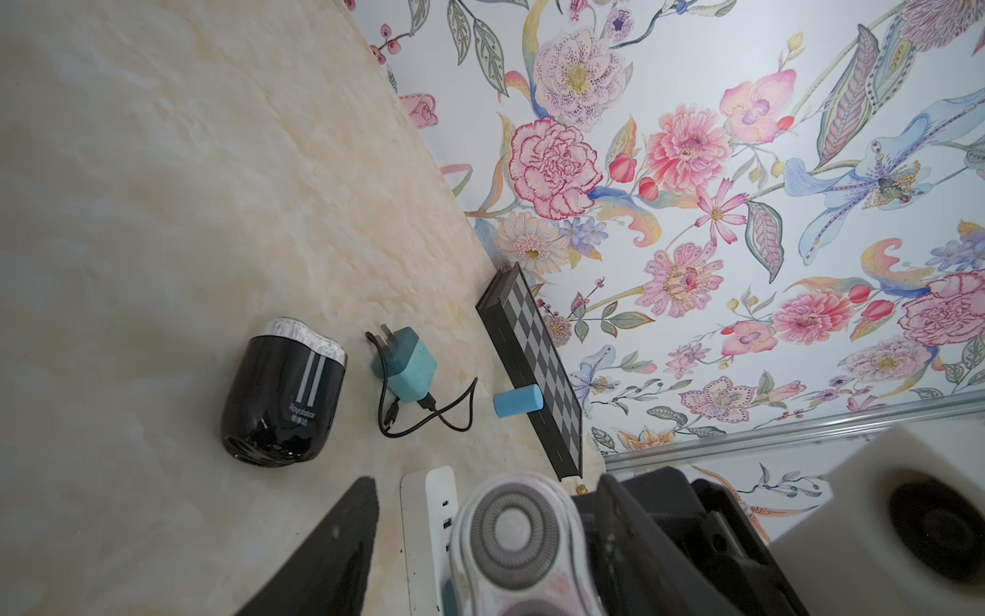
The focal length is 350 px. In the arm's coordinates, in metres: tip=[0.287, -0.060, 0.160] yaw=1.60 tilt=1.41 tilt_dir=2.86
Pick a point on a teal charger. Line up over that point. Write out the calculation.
Teal charger: at (412, 366)
Where the gripper would land: (183, 551)
Error right in the picture: about 0.087 m
Error up in the picture: about 0.127 m
Picture right, in the arm's axes = (cos(yaw), sin(yaw)) = (cos(1.60), sin(1.60)) = (-0.029, 1.000)
Picture up, in the arm's axes = (-sin(yaw), cos(yaw)) = (-1.000, -0.029)
Move = error right * picture right + error up * picture up = 0.087 * (-0.029, 1.000) + 0.127 * (-1.000, -0.029) = (-0.130, 0.083) m
New position = tip + move = (0.287, -0.060) + (-0.130, 0.083) = (0.157, 0.023) m
Distance to move = sqrt((-0.130)^2 + 0.083^2) = 0.154 m
Lined up before moving (within 0.02 m)? 0.154 >= 0.02, so no
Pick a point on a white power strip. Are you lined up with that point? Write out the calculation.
White power strip: at (429, 495)
Where the gripper would land: (183, 551)
Error right in the picture: about 0.133 m
Error up in the picture: about 0.049 m
Picture right, in the arm's axes = (cos(yaw), sin(yaw)) = (cos(1.60), sin(1.60)) = (-0.029, 1.000)
Picture up, in the arm's axes = (-sin(yaw), cos(yaw)) = (-1.000, -0.029)
Move = error right * picture right + error up * picture up = 0.133 * (-0.029, 1.000) + 0.049 * (-1.000, -0.029) = (-0.053, 0.132) m
New position = tip + move = (0.287, -0.060) + (-0.053, 0.132) = (0.234, 0.072) m
Distance to move = sqrt((-0.053)^2 + 0.132^2) = 0.142 m
Lined up (within 0.02 m)? 0.142 >= 0.02, so no
